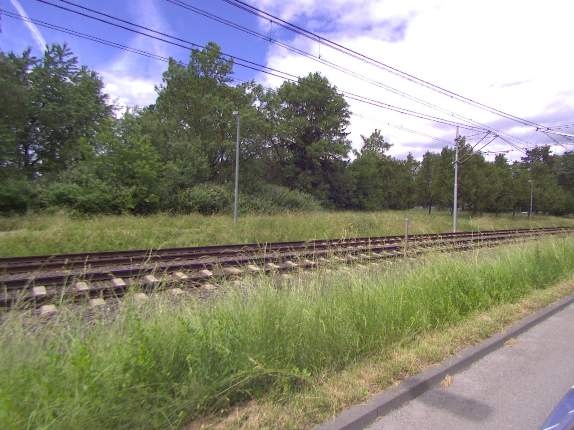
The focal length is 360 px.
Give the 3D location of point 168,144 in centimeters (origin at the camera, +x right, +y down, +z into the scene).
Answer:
(-886, -505, 2680)

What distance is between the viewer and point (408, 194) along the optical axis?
65.3 m

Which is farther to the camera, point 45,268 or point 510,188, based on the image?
point 510,188

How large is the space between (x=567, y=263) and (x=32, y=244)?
15955 millimetres

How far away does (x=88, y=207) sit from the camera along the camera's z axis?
67.8 ft

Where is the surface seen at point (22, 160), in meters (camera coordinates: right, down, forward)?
(-17.29, -3.46, 23.84)

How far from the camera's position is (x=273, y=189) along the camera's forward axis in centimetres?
3346

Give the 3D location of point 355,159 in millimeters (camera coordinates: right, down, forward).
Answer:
(9680, -7486, 50001)

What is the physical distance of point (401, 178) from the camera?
63617mm

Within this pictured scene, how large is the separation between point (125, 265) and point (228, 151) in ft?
63.8

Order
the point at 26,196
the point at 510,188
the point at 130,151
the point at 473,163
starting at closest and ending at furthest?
1. the point at 26,196
2. the point at 130,151
3. the point at 473,163
4. the point at 510,188

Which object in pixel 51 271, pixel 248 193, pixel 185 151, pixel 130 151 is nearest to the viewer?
pixel 51 271

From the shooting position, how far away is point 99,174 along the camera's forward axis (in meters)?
22.2

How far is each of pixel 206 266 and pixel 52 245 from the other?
7.45 meters

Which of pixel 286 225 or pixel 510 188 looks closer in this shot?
pixel 286 225

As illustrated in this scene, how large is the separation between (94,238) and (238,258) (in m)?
6.43

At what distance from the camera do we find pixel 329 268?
29.8 ft

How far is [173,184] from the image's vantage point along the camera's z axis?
2465 centimetres

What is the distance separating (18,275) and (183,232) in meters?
9.47

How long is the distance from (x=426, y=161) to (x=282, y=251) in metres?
47.2

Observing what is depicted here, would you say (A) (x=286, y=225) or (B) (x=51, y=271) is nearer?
(B) (x=51, y=271)

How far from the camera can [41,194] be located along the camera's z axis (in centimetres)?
1962

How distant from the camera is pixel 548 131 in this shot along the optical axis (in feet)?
80.7
